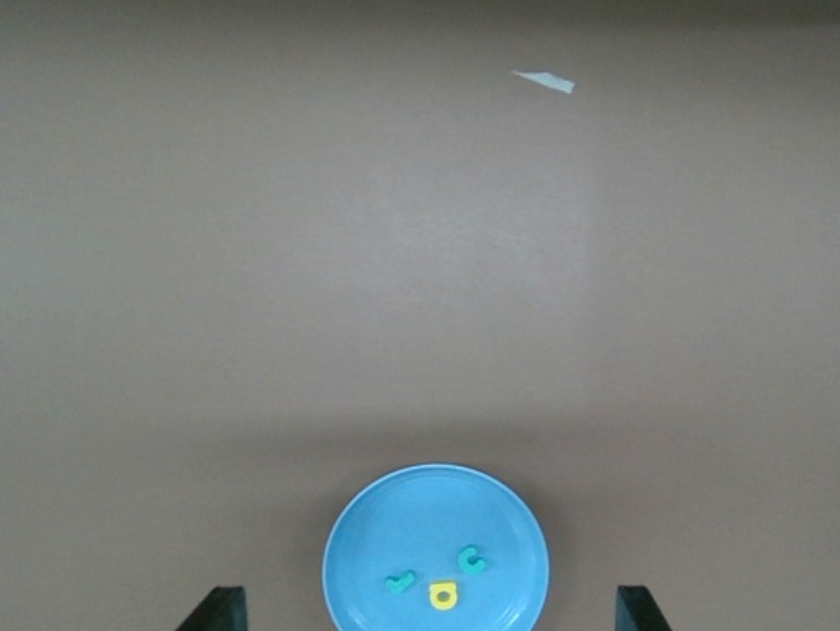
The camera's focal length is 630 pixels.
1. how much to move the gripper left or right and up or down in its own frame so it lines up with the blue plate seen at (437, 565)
The gripper should go 2.2 centimeters left and 15.6 centimeters down.
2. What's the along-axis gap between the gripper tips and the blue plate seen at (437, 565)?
About 39.0 centimeters along the axis.
